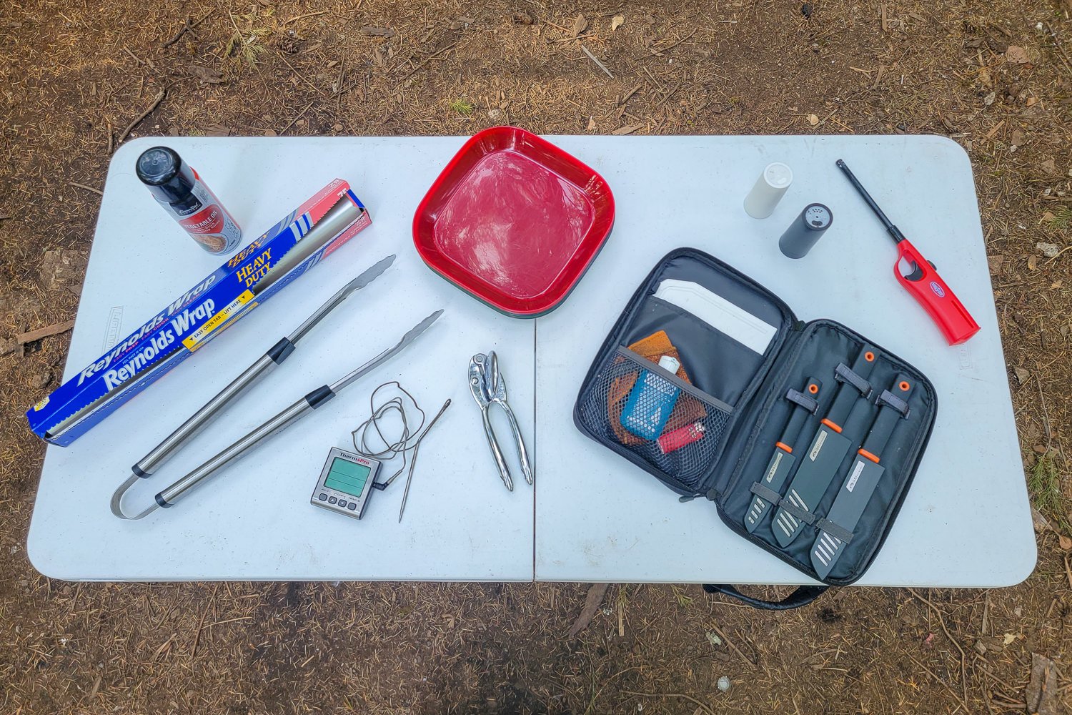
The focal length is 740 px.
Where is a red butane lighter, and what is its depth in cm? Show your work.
Location: (923, 277)
Endpoints: (840, 159), (966, 339)
Apparent size = √((966 - 840)² + (339 - 159)²) = 220 px
Actual size ≈ 27.4 cm
Distance from the camera = focal length × actual size / apparent size = 740 × 27.4 / 220 = 92.2 cm
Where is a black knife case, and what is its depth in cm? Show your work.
Location: (750, 405)
Endpoints: (612, 328), (902, 495)
Apparent size = √((902 - 612)² + (495 - 328)²) = 335 px
Actual size ≈ 40.3 cm
Distance from the camera = focal length × actual size / apparent size = 740 × 40.3 / 335 = 89.0 cm
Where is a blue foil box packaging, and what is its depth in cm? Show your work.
Location: (190, 321)
Endpoints: (36, 433), (357, 199)
Apparent size = √((357 - 36)² + (433 - 199)²) = 397 px
Actual size ≈ 48.0 cm
Distance from the camera = focal length × actual size / apparent size = 740 × 48.0 / 397 = 89.5 cm
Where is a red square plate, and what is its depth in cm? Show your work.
Location: (514, 221)
Endpoints: (413, 223), (612, 219)
Apparent size = √((612 - 413)² + (223 - 219)²) = 199 px
Actual size ≈ 26.0 cm
Distance from the camera = focal length × actual size / apparent size = 740 × 26.0 / 199 = 96.7 cm
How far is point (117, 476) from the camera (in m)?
0.90
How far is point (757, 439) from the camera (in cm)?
88.3
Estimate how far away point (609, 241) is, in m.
0.97
